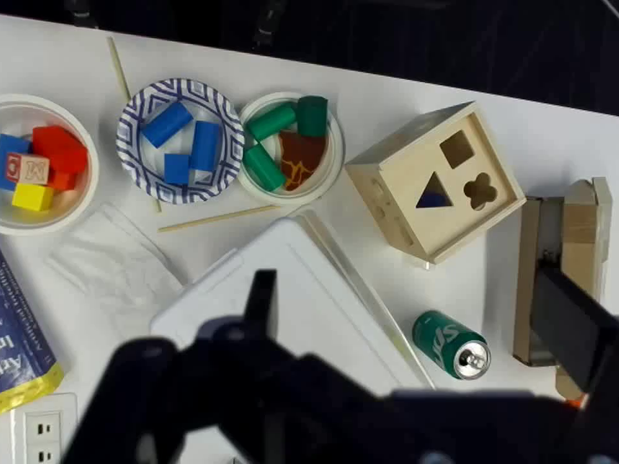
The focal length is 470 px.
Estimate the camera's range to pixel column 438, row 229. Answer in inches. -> 22.3 in.
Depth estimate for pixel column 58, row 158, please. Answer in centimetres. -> 54.4 cm.
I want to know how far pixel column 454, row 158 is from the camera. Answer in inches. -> 22.6 in.
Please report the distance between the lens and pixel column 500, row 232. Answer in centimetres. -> 73.1 cm.
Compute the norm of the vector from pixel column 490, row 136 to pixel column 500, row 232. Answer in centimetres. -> 22.0 cm.
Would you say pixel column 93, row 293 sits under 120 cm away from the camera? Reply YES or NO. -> YES.
